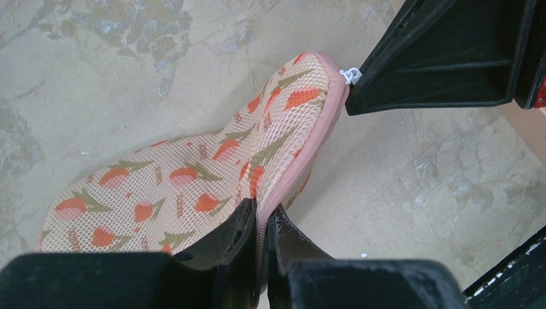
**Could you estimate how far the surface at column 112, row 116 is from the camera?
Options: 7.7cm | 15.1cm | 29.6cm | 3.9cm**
29.6cm

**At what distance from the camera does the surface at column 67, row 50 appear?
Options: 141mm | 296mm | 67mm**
296mm

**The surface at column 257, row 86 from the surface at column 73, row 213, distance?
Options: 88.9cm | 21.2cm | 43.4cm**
21.2cm

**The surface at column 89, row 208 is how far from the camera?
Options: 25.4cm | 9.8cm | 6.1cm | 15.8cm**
25.4cm

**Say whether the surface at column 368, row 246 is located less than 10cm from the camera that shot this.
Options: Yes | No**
No

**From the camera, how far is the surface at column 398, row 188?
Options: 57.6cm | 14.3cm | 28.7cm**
28.7cm

